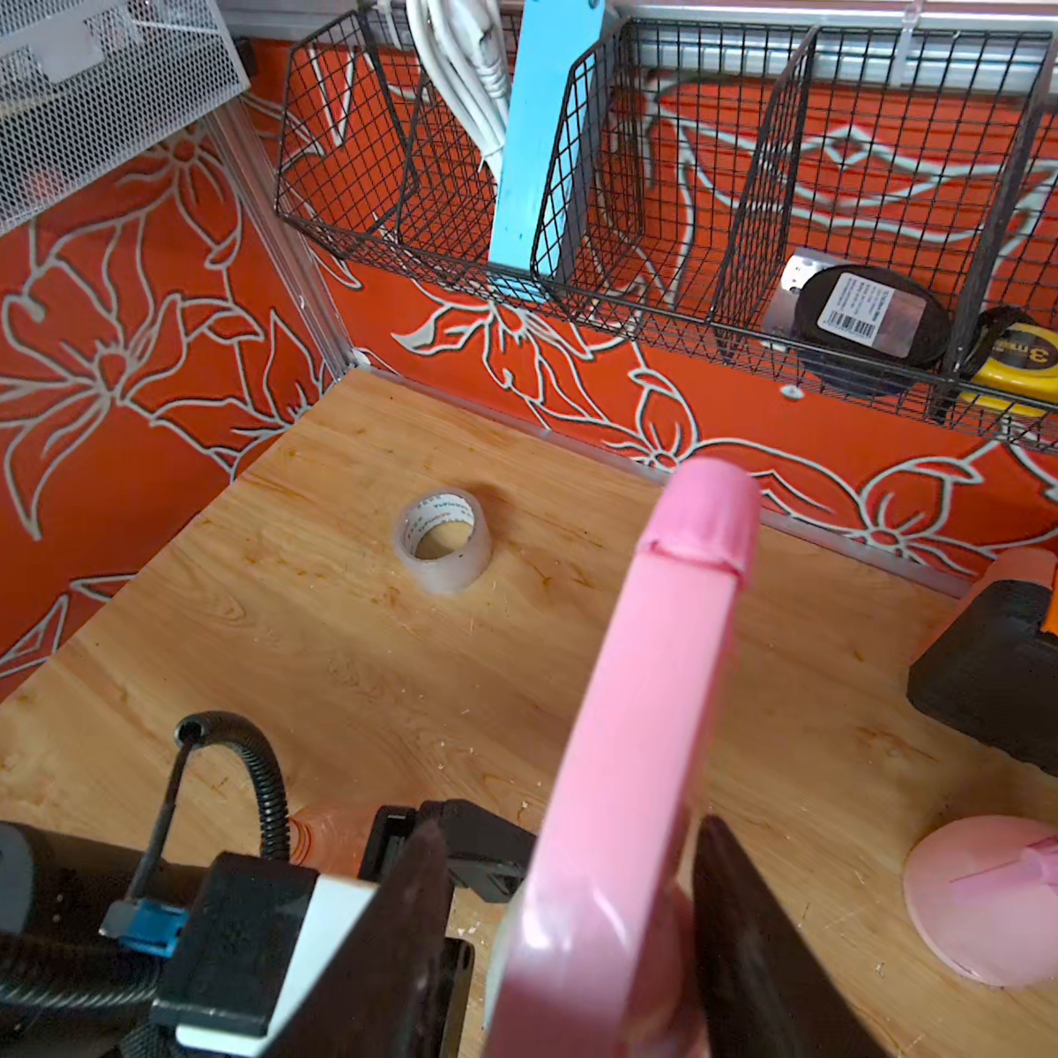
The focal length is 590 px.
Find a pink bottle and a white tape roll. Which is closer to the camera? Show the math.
Pink bottle: pixel (1009, 890), depth ≈ 28.4 cm
White tape roll: pixel (445, 575), depth ≈ 58.4 cm
Depths: 28.4 < 58.4
Closer to the camera: pink bottle
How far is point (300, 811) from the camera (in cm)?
49.0
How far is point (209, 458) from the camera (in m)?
0.76
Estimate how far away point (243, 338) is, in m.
0.75
